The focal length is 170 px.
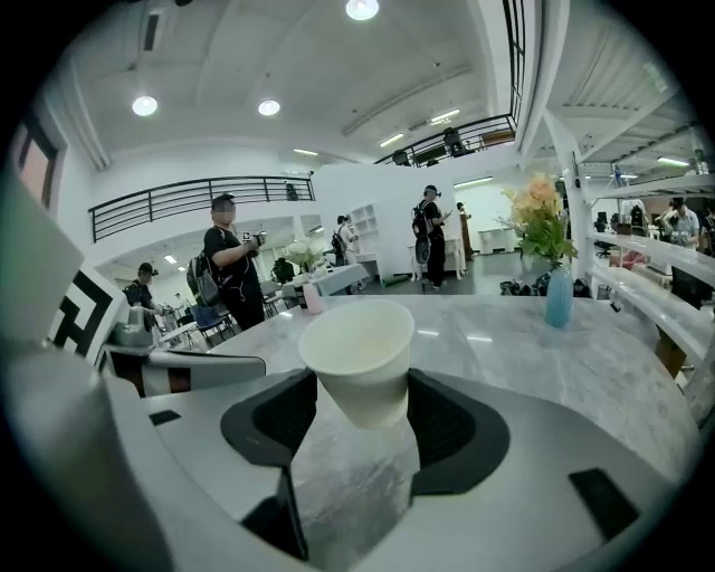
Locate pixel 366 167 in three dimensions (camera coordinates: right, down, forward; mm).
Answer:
(139, -2993, 3621)

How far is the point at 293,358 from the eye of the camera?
391mm

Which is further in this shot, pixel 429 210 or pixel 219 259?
pixel 429 210

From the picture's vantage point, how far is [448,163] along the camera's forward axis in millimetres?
3633

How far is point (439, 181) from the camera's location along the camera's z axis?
297.4cm

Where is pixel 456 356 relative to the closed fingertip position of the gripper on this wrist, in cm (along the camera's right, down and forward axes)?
(17.8, 6.9, 16.2)

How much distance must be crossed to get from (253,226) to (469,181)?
6297 millimetres

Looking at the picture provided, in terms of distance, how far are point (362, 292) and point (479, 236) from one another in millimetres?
3885

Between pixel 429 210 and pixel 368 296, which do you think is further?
pixel 429 210

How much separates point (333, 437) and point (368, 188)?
4.462 m

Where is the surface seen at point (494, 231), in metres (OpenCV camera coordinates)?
(3.836, -1.648, 4.003)

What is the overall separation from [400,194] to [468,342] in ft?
12.698

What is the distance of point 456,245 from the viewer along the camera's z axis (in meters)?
2.819

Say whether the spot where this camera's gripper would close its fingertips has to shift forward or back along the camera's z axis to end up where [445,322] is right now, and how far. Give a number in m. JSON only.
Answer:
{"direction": "forward", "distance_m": 0.282}

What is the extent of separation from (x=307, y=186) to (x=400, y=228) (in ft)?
11.716

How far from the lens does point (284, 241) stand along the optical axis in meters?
5.050

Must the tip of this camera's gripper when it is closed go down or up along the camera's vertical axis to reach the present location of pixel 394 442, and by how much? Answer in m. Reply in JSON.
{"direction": "down", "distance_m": 0.131}

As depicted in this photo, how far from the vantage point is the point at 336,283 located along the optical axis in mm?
1669

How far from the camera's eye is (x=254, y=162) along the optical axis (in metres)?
3.742

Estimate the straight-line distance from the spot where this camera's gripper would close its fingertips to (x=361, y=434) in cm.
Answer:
15.3

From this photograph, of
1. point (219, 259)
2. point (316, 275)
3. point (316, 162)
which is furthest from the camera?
point (316, 162)

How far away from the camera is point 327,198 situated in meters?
4.557

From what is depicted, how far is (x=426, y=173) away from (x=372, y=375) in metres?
4.125

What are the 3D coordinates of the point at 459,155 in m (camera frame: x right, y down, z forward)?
(2.690, -3.644, 3.525)

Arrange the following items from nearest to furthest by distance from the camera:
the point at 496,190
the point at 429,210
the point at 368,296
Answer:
the point at 368,296, the point at 429,210, the point at 496,190

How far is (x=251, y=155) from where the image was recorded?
366.7 centimetres

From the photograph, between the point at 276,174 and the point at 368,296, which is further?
the point at 276,174
